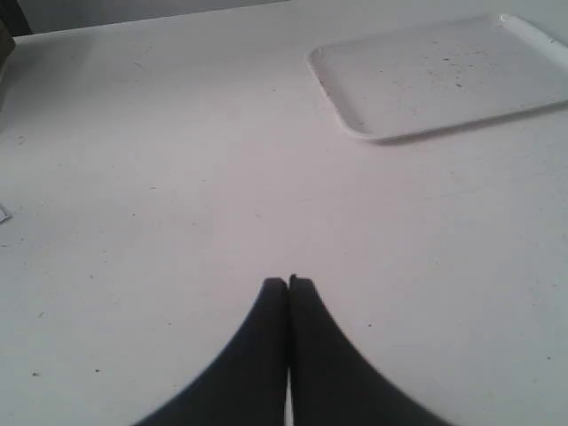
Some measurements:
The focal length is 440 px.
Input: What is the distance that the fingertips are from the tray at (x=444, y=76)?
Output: About 40.2 centimetres
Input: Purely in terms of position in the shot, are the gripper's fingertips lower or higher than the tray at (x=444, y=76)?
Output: Lower
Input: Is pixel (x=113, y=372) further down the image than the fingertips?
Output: Yes
